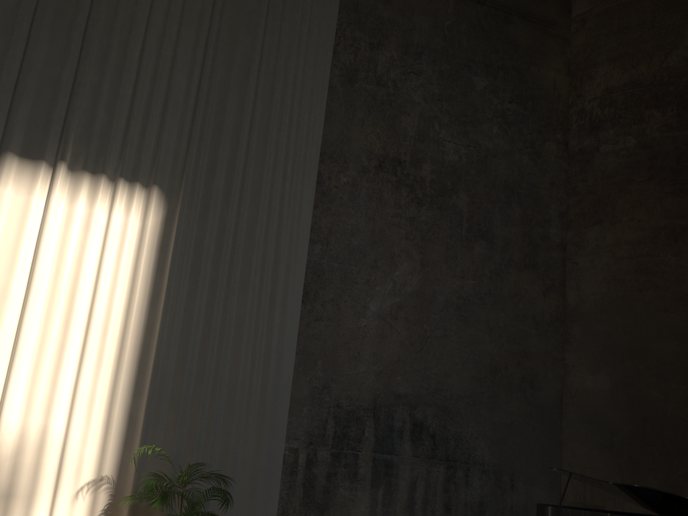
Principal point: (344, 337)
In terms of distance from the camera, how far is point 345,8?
8466 millimetres

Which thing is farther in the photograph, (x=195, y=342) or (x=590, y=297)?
(x=590, y=297)

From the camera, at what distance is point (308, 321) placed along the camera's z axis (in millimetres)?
7457

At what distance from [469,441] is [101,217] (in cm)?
535

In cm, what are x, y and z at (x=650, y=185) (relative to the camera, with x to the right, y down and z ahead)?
(435, -216, 838)

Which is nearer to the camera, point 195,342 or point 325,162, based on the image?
point 195,342

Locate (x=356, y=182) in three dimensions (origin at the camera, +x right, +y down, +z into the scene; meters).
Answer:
(0.17, -2.11, 8.01)

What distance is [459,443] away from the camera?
25.5ft

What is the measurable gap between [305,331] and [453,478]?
270 cm

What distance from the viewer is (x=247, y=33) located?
774cm

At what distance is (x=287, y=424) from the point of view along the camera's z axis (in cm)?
714

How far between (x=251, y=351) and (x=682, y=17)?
811cm

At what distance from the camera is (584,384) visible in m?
8.20

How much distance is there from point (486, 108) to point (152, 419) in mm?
6549

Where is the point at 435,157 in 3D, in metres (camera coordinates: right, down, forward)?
(1.32, -2.59, 8.47)

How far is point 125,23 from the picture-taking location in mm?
7263

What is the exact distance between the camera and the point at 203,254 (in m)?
7.03

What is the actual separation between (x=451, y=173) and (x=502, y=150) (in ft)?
3.27

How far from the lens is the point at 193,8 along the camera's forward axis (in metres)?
7.56

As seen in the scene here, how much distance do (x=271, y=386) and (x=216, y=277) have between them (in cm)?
145

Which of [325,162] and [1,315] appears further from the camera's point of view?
[325,162]

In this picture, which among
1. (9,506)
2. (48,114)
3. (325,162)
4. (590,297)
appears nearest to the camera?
(9,506)

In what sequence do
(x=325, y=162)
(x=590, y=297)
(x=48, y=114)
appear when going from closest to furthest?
1. (x=48, y=114)
2. (x=325, y=162)
3. (x=590, y=297)
